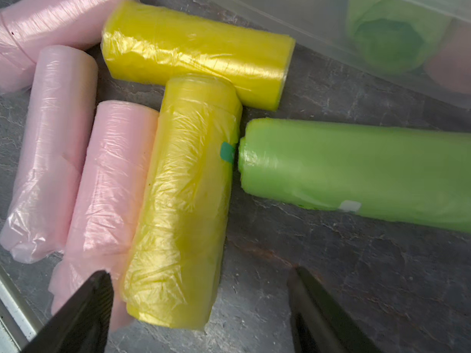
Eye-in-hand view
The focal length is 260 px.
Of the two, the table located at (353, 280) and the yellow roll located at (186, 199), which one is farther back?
the table
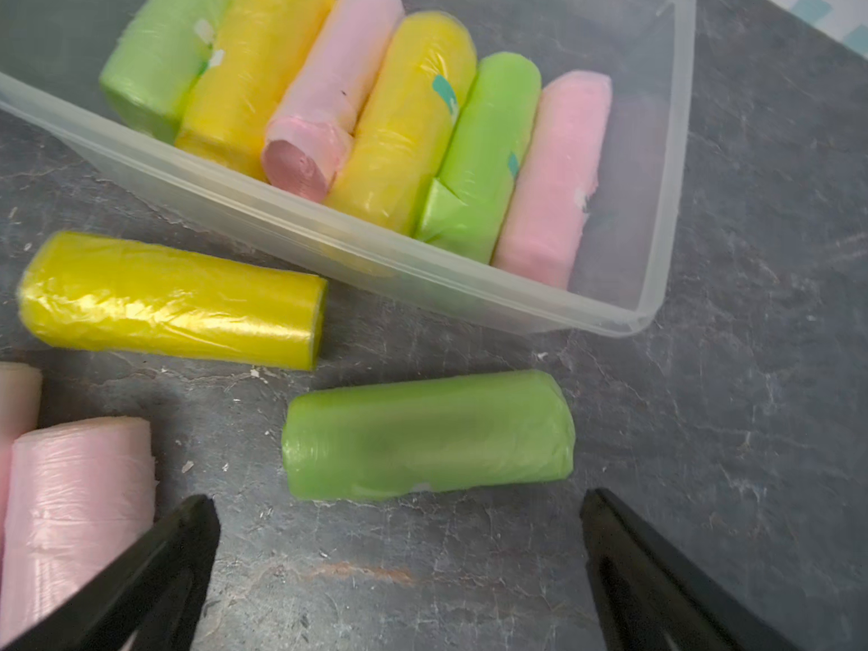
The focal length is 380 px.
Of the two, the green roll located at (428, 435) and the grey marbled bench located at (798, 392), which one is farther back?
the grey marbled bench
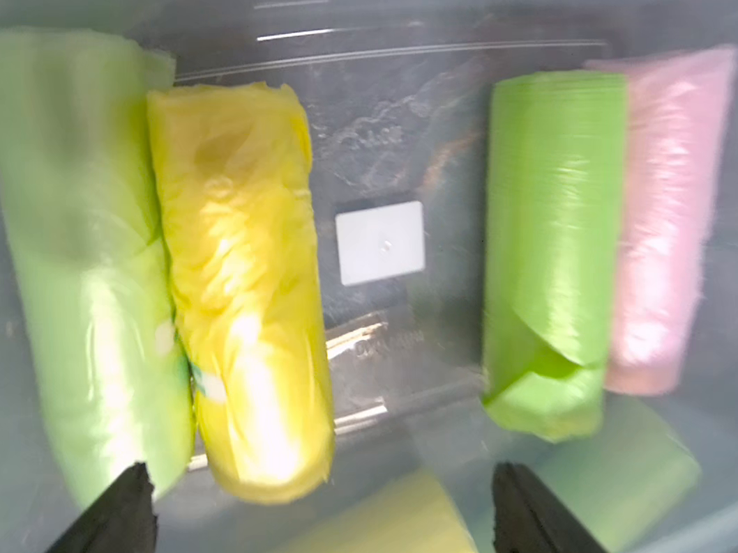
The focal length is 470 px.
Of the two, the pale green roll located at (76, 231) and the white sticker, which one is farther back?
the white sticker
